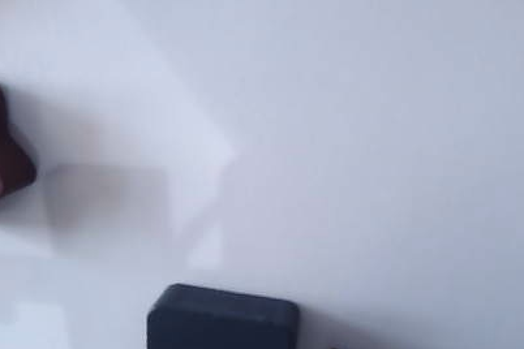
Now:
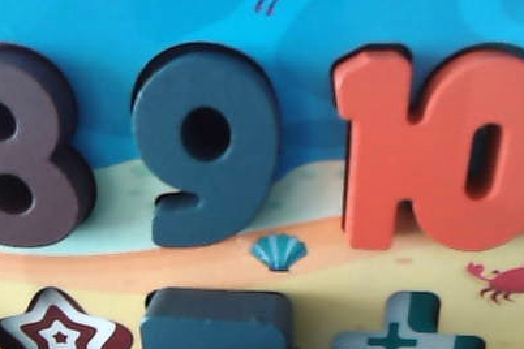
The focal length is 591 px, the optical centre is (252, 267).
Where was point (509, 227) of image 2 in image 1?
out of view
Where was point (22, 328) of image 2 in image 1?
out of view
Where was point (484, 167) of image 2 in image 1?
out of view
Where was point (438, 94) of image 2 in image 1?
out of view
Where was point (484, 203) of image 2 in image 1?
out of view
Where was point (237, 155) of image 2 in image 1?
out of view
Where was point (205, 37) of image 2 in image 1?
out of view
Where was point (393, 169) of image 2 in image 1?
out of view
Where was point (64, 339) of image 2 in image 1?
out of view
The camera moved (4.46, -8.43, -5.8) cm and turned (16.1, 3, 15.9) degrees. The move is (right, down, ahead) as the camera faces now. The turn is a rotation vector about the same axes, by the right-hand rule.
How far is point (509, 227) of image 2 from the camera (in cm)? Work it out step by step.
Same point in image 1: out of view, so can't triangulate
Depth by eye ≈ 11.5 cm
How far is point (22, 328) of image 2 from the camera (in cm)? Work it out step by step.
Same point in image 1: out of view, so can't triangulate
Depth by eye ≈ 14.9 cm
